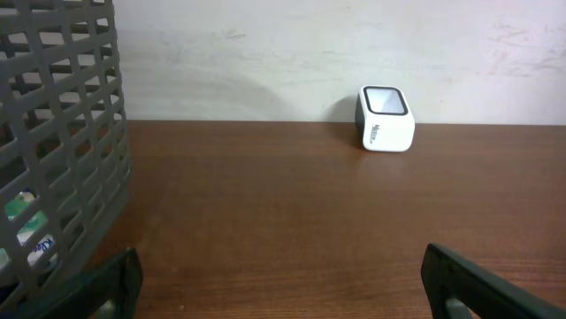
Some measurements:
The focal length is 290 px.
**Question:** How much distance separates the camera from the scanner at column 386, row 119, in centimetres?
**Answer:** approximately 50.9 cm

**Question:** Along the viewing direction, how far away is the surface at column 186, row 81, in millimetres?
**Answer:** approximately 585 mm

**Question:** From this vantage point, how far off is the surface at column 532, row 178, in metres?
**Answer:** approximately 0.463 m

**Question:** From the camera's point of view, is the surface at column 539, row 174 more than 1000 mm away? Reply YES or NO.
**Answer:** NO

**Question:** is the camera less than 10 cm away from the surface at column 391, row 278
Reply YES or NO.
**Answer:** NO

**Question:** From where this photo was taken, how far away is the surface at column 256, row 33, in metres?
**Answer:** approximately 0.546 m

